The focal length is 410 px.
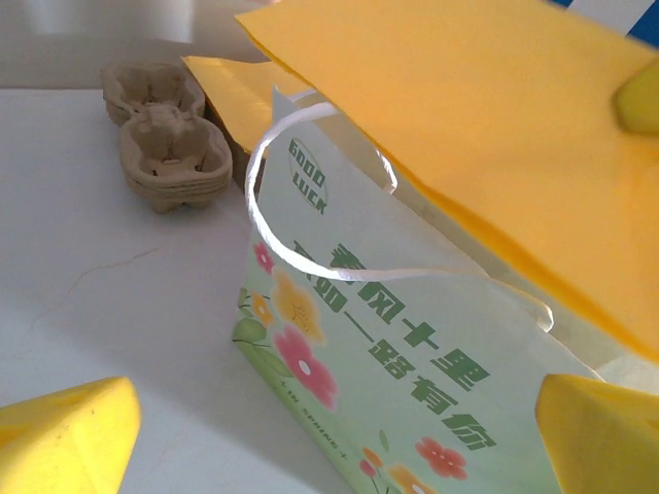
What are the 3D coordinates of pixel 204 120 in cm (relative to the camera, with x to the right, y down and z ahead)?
(-14.0, -14.0, 45.0)

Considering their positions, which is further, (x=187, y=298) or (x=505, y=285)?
(x=187, y=298)

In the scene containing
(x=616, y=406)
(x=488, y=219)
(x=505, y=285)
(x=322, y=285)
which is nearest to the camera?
(x=616, y=406)

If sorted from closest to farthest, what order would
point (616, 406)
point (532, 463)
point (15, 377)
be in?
point (616, 406) < point (532, 463) < point (15, 377)

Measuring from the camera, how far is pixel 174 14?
540 mm

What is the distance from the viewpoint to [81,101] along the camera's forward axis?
517 millimetres

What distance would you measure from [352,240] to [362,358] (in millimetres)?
74

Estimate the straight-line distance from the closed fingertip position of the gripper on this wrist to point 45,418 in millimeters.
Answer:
57

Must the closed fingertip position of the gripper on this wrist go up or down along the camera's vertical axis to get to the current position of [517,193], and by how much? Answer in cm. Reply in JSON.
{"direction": "up", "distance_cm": 5.1}

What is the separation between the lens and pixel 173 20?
54.4 centimetres

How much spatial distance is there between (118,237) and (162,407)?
0.181m

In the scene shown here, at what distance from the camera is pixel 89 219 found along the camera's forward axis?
410 millimetres

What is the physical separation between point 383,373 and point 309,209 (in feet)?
0.303

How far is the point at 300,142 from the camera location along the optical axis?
180mm

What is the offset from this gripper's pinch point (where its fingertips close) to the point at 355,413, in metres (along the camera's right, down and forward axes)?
(0.015, 0.071, 0.162)

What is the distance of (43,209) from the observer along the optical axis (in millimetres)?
403

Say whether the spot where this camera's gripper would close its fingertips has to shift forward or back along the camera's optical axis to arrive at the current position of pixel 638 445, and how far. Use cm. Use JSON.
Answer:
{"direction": "back", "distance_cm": 2.9}

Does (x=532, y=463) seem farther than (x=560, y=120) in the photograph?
Yes

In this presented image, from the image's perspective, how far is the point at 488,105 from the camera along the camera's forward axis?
13.3 cm

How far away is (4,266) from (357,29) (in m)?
0.381

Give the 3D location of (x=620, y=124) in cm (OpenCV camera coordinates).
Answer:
(9.9, -4.2, 13.7)

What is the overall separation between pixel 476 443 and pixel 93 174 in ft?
1.496

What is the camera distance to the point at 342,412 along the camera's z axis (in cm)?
27.0

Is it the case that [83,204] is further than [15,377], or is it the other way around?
[83,204]

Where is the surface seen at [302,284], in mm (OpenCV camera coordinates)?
(-16, 22, 232)

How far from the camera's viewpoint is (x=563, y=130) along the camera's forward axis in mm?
133

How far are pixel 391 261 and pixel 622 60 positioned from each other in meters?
0.111
